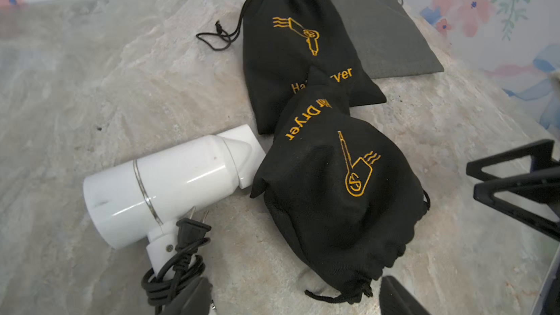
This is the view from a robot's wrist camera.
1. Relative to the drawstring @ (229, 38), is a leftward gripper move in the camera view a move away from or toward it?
toward
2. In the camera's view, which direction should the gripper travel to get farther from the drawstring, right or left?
right
